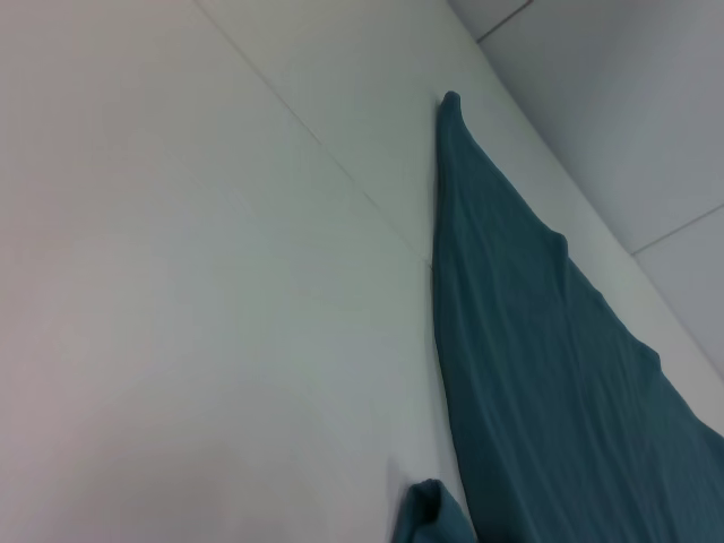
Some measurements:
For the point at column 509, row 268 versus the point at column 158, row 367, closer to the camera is the point at column 158, row 367.
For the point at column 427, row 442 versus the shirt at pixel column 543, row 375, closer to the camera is the point at column 427, row 442.
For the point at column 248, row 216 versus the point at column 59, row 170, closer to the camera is the point at column 59, row 170.
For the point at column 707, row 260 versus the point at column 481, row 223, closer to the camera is the point at column 481, row 223.
